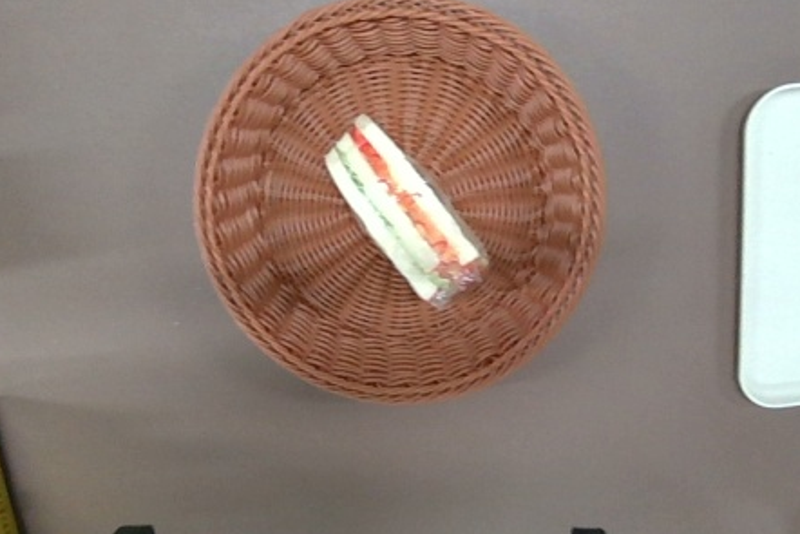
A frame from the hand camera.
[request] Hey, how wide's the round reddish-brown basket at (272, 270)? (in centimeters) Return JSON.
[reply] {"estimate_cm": 29.1}
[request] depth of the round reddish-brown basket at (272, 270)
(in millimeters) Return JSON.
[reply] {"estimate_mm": 553}
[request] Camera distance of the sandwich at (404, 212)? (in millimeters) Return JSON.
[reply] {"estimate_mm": 460}
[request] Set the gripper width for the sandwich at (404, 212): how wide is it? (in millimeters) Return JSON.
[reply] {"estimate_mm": 53}
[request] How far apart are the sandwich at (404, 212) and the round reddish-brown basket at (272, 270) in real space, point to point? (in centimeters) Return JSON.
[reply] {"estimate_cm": 14.5}
